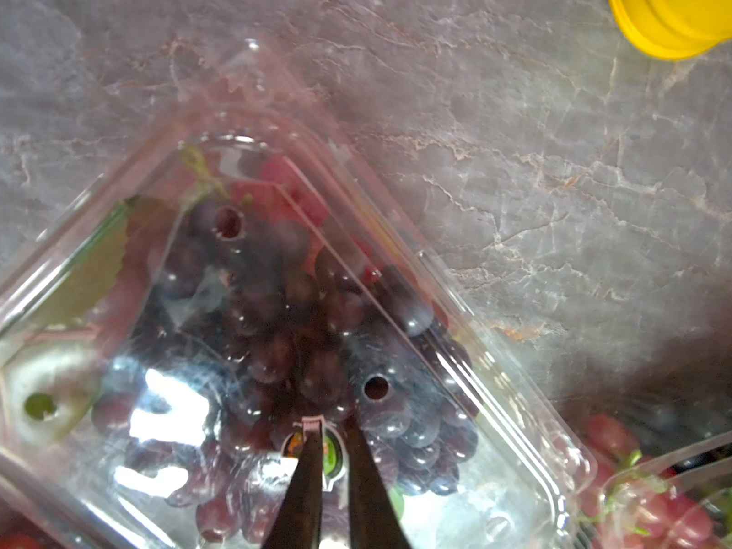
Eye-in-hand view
Straight-line range from the fingertips to the round sticker @ (331, 452): 0.2 centimeters.
